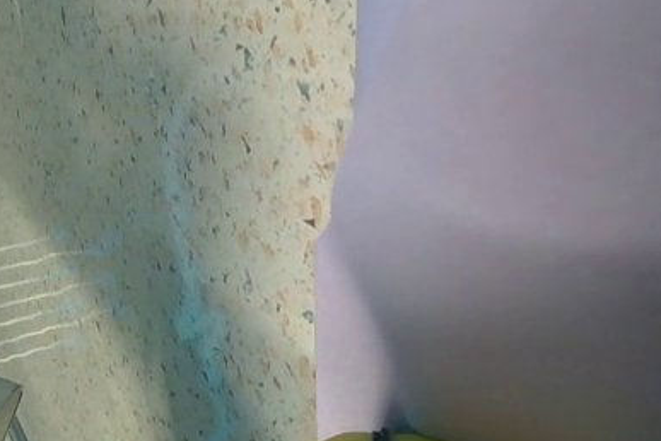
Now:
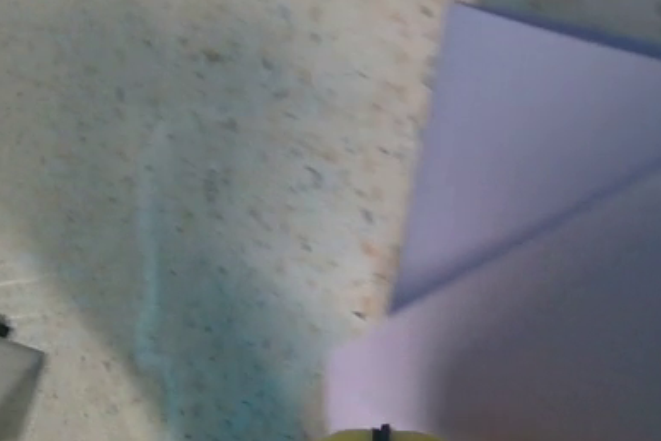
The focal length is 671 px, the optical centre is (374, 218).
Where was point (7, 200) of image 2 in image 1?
[0, 165]
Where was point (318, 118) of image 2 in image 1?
out of view
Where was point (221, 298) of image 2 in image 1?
[178, 230]
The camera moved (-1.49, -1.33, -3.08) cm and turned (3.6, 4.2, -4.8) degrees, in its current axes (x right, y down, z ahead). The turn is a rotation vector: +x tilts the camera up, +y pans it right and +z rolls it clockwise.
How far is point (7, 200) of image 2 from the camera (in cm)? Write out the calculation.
Same point in image 1: (0, 165)
Lens distortion: small
Corrected for the turn = (0, 165) rotated by (-3.6, -4.2, 4.8) degrees = (-61, 171)
Shift in x = -61 - 7 = -68 px
Pixels from centre = -61 - 374 = -435 px
Depth = (focal length * move right - pixels from centre * move ahead) / shift = (671 * (-1.49) - (-435) * (-3.08)) / (-68) = (-999.79 - 1339.8) / (-68) = -2339.59 / (-68) = 34.4 cm
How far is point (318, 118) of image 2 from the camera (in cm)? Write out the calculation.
Same point in image 1: out of view, so can't triangulate
Estimated depth ≈ 13.9 cm
